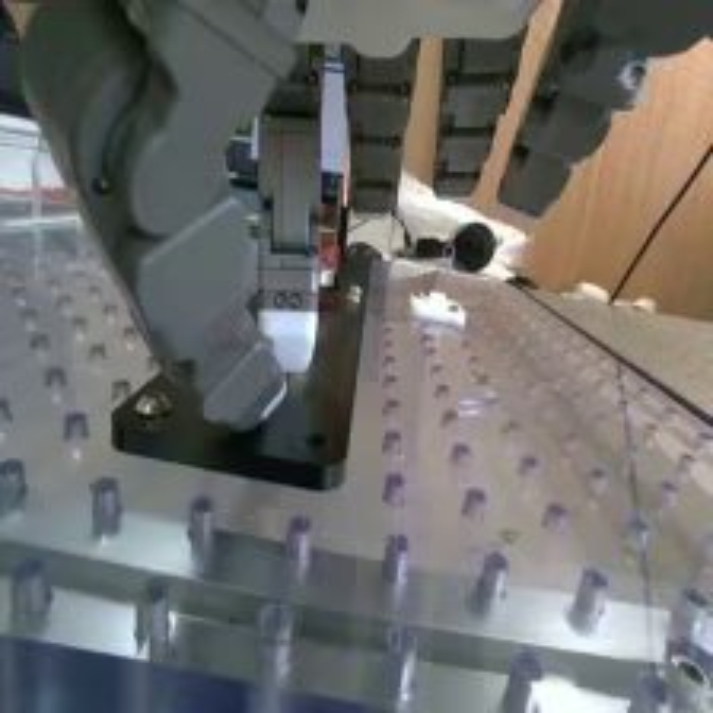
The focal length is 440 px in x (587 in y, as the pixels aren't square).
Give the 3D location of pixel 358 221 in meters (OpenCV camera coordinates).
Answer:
(-0.009, -0.306, 1.322)

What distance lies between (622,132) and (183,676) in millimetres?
3222

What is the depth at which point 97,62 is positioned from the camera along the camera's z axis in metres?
0.063

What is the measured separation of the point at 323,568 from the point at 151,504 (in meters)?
0.046

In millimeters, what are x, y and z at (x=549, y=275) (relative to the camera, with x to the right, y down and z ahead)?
(1189, -381, 2751)

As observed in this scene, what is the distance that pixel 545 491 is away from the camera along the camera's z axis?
0.143 m

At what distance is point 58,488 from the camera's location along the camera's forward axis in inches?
4.28

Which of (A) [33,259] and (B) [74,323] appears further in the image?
(A) [33,259]

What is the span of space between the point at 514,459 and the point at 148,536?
11.9 cm

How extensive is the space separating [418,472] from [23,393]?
0.133 metres

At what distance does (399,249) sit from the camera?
1.278 m

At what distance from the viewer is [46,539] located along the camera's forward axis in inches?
3.73

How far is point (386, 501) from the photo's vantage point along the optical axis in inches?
4.96

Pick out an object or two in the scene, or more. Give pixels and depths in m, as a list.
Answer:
- smaller nut [154,405]: 0.131 m
- bar [323,374]: 0.176 m

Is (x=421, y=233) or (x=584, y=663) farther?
(x=421, y=233)

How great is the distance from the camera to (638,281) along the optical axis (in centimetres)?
284.6

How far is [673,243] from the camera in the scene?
2.818 metres

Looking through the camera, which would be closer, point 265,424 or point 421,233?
point 265,424
